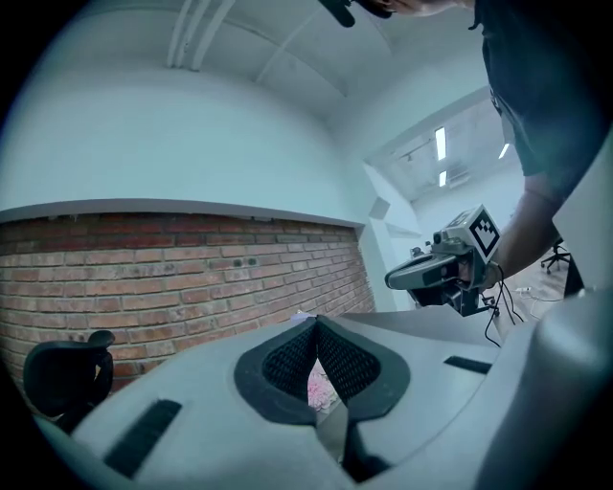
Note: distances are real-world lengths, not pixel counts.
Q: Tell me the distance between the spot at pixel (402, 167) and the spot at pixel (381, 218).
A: 267.7 cm
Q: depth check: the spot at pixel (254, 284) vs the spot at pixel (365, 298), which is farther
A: the spot at pixel (365, 298)
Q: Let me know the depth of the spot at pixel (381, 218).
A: 151.5 cm
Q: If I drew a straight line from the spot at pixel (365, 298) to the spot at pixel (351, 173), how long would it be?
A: 124.5 cm
